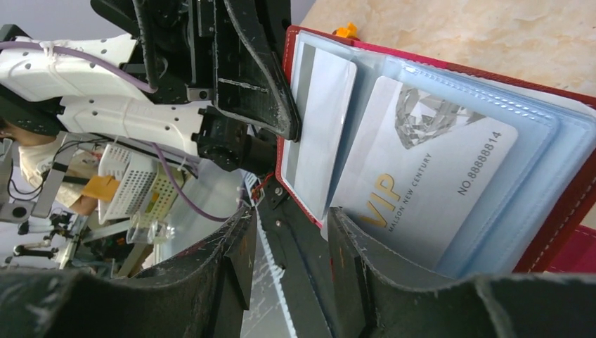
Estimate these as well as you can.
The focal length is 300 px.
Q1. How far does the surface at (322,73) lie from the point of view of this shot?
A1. roughly 15 cm

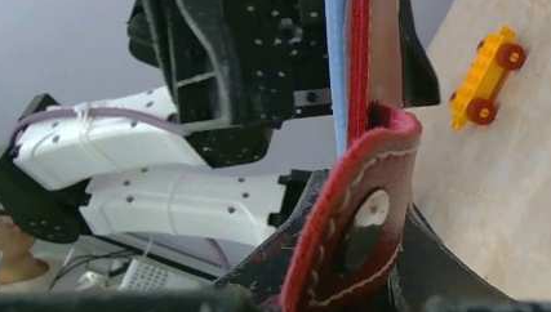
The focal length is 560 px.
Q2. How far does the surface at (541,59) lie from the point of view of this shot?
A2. roughly 50 cm

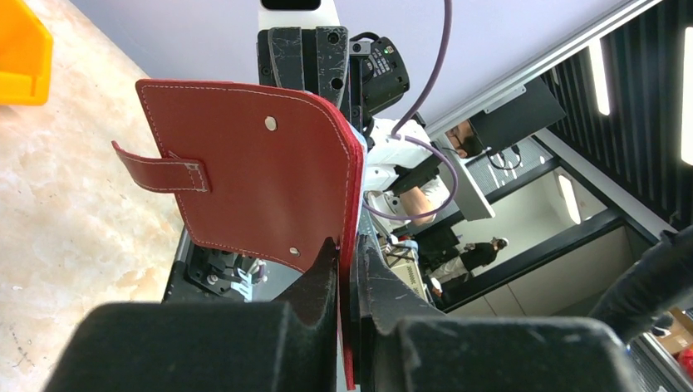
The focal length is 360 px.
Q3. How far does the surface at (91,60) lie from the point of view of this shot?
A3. roughly 50 cm

